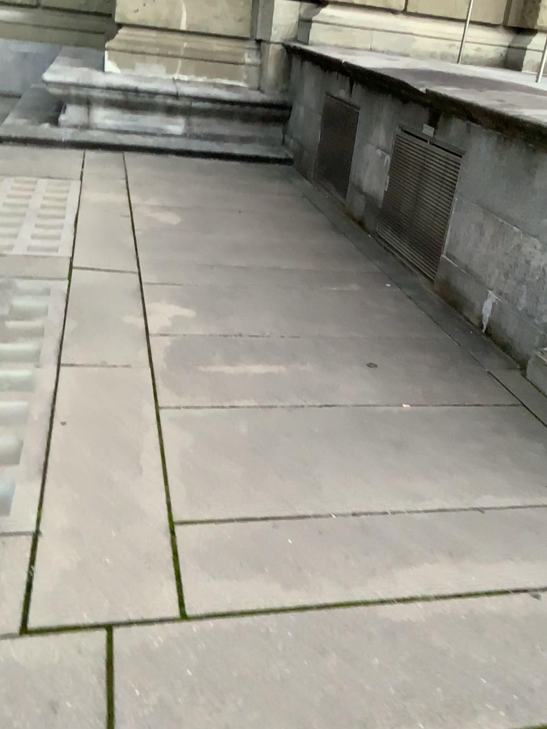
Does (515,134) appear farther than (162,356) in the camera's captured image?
Yes

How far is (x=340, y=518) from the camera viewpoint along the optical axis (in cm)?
239

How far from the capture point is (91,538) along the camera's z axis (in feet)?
7.08

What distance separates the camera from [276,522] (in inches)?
92.0

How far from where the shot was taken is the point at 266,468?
8.56 ft

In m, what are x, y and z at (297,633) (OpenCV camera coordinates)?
(0.06, 0.71, 1.91)

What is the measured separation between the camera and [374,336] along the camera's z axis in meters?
3.87

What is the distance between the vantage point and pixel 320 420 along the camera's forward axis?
2.95m

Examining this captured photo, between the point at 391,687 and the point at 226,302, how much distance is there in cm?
263

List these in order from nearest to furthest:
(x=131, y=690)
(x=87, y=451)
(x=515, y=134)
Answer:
(x=131, y=690), (x=87, y=451), (x=515, y=134)

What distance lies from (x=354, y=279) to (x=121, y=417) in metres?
2.42

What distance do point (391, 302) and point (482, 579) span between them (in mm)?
2481

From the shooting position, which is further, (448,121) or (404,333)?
(448,121)

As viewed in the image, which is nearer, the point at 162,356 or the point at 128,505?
the point at 128,505

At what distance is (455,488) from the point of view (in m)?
2.62

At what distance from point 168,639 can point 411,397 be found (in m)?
1.74

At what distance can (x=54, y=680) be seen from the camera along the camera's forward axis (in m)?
1.71

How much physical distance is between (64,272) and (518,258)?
8.46ft

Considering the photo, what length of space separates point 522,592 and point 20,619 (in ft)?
4.66

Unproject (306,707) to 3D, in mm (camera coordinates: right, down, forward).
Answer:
(79, 809, 1703)

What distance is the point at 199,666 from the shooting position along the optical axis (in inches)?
69.9

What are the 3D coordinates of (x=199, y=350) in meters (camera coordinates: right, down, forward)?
(-0.36, -0.07, 3.45)

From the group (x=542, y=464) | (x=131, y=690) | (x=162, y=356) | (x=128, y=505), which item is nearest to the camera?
(x=131, y=690)
